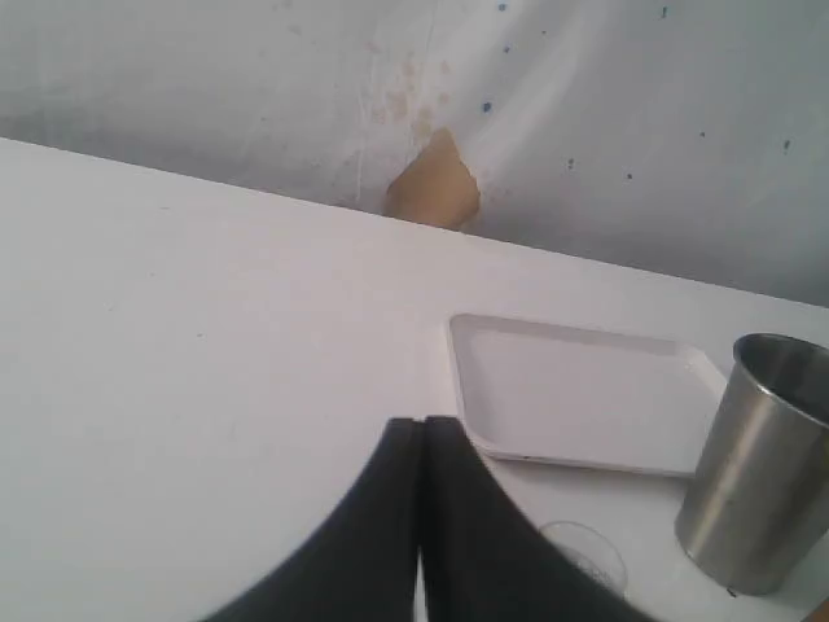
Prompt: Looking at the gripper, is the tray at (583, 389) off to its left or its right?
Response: right

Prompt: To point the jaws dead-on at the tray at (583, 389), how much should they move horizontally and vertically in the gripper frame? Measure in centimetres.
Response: 13.3 centimetres to the right, 18.4 centimetres down

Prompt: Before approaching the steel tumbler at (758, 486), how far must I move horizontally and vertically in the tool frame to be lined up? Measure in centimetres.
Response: 17.2 centimetres to the right, 13.8 centimetres down

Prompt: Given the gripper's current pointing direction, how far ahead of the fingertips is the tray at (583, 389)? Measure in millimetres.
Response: about 343 millimetres

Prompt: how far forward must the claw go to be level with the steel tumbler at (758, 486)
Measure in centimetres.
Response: about 16.7 centimetres

